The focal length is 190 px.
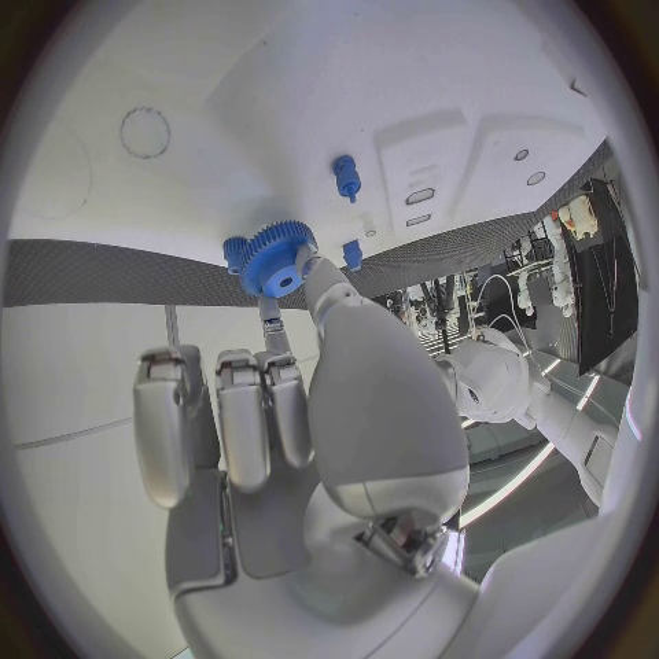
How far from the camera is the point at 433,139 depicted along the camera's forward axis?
7.5cm

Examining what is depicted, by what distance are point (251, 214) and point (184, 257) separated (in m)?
0.083

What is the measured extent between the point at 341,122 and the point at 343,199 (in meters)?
0.060

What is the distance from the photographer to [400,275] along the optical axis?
1.346 feet

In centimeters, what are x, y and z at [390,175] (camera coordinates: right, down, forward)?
(4.5, -8.3, 10.3)

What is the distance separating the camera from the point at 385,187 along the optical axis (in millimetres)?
118

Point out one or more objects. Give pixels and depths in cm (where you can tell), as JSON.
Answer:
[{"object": "gear", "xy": [275, 257]}, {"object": "blue peg", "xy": [346, 177], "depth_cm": 9.2}, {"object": "board", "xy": [343, 84]}]

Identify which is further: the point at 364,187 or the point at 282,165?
the point at 364,187

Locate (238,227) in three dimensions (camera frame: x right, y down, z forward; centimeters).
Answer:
(-6.6, -6.4, 12.9)

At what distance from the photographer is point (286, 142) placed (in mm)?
74

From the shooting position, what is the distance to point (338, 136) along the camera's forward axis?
7.6 centimetres

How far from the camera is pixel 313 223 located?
0.498 ft

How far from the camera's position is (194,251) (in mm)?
140

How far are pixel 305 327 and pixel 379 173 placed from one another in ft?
4.156

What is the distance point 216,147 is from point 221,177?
1.9cm

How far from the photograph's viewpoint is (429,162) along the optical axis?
92 millimetres

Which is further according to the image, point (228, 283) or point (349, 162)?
point (228, 283)
